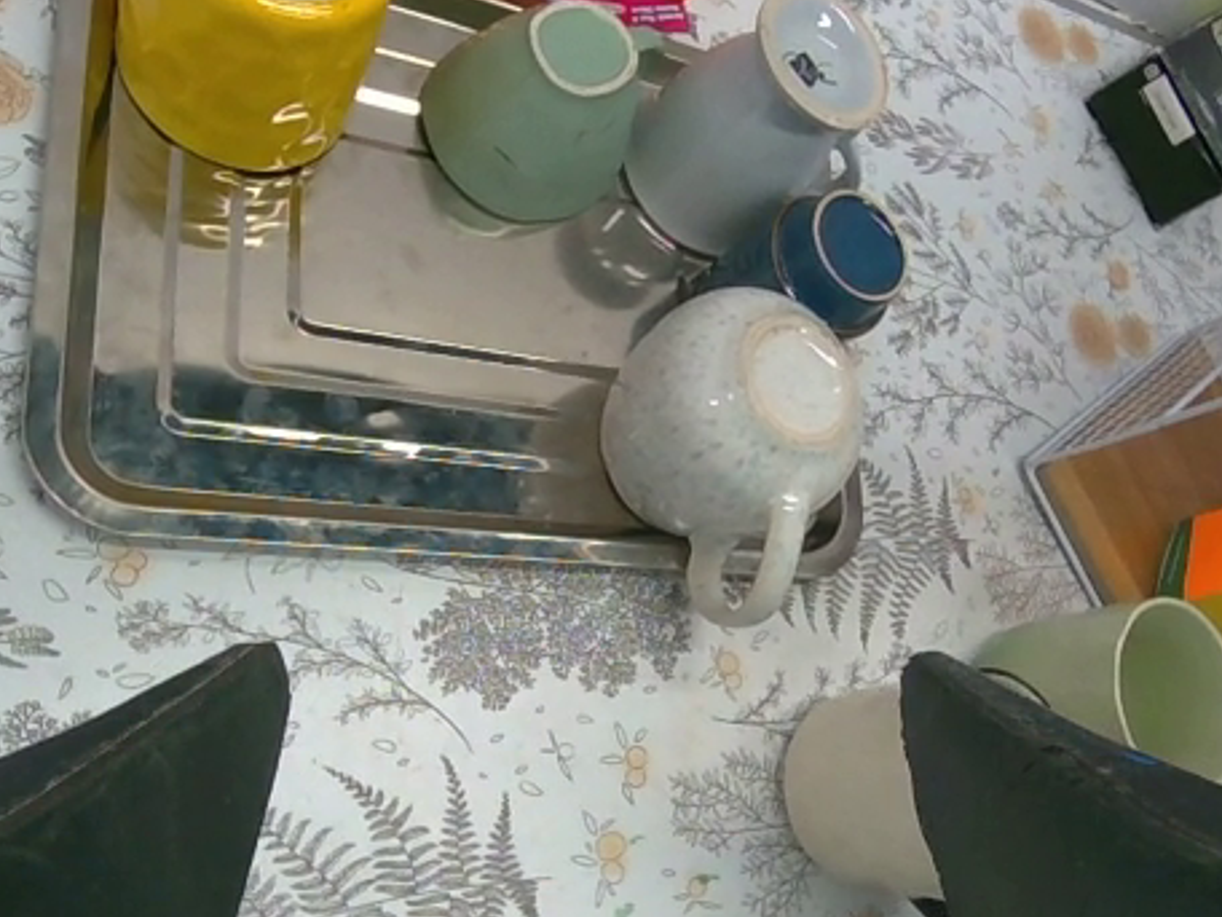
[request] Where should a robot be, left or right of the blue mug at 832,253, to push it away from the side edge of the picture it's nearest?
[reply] right
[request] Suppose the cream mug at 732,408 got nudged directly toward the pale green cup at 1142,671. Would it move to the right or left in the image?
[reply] right
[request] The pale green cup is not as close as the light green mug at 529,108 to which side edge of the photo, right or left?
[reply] left
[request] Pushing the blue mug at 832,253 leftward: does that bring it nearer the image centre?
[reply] yes
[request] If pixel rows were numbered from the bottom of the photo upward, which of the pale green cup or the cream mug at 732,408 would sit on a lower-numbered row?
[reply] the pale green cup
